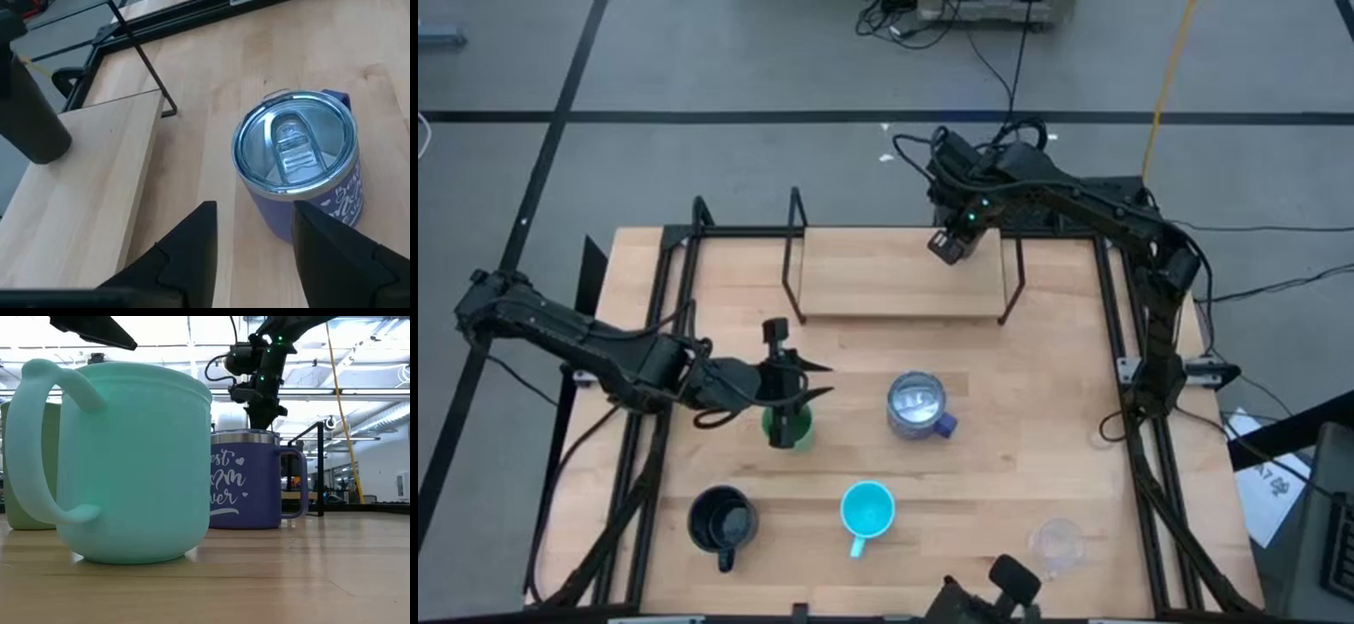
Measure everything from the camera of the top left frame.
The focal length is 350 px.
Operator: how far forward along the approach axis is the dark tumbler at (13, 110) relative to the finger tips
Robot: The dark tumbler at (13, 110): 27.1 cm.
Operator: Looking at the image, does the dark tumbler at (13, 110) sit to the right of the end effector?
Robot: no
